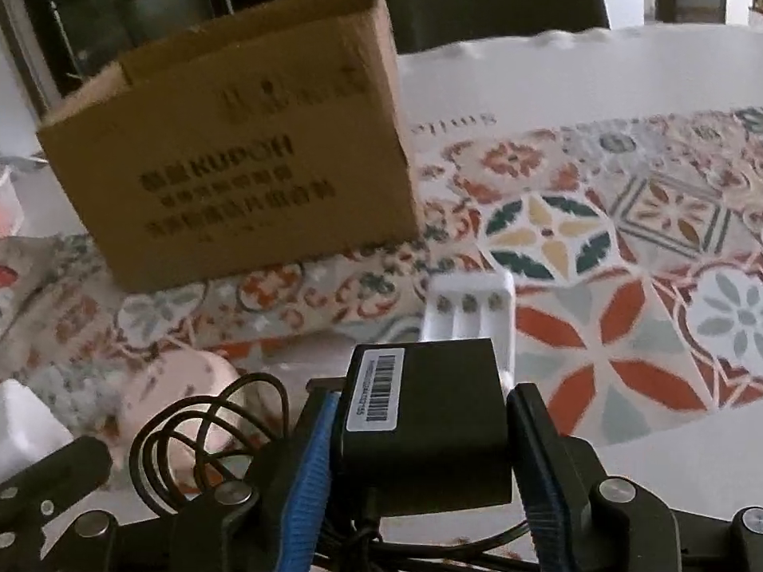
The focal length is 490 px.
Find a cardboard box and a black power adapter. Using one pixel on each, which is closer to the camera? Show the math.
Cardboard box: pixel (243, 141), depth ≈ 25.3 cm
Black power adapter: pixel (421, 429), depth ≈ 10.5 cm
Depths: 10.5 < 25.3
Closer to the camera: black power adapter
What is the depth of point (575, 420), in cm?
20.4
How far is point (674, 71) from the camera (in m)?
0.47
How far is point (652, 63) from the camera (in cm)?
49.8
